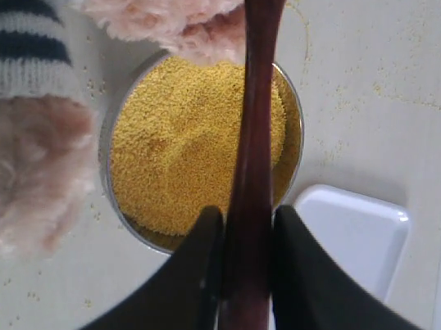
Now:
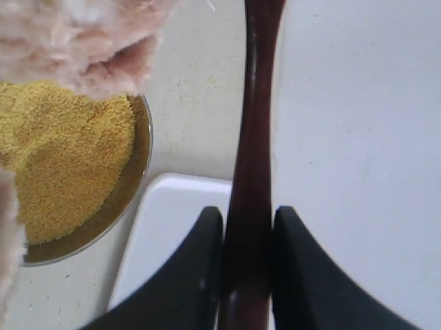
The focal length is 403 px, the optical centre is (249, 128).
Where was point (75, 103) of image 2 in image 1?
[228, 98]
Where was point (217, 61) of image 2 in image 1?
[383, 66]
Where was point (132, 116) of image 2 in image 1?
[283, 115]
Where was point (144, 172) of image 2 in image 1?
[293, 175]
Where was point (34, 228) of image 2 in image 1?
[185, 217]
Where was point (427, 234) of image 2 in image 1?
out of view
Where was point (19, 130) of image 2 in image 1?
[176, 119]
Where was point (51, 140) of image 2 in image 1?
[204, 133]
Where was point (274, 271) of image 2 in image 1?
on the gripper
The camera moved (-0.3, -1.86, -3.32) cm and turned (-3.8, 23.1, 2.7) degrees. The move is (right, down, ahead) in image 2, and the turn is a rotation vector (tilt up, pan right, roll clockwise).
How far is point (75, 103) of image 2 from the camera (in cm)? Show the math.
Match in image 1: (228, 98)
Lens distortion: small
Without the rotation = (228, 98) rotated by (3.8, -23.1, -2.7) degrees = (48, 71)
Shift in y = 71 − 103 = -32 px
Pixels from centre = 71 − 128 = -57 px
Depth = (focal length × move down − pixels from centre × move ahead) / shift = (403 × (-1.86) − (-57) × (-3.32)) / (-32) = (-749.58 − 189.24) / (-32) = -938.82 / (-32) = 29.3 cm
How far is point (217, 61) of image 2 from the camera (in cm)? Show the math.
Match in image 1: (383, 66)
Lens distortion: small
Without the rotation = (383, 66) rotated by (3.8, -23.1, -2.7) degrees = (213, 39)
Shift in y = 39 − 61 = -22 px
Pixels from centre = 39 − 128 = -89 px
Depth = (focal length × move down − pixels from centre × move ahead) / shift = (403 × (-1.86) − (-89) × (-3.32)) / (-22) = (-749.58 − 295.48) / (-22) = -1045.06 / (-22) = 47.5 cm
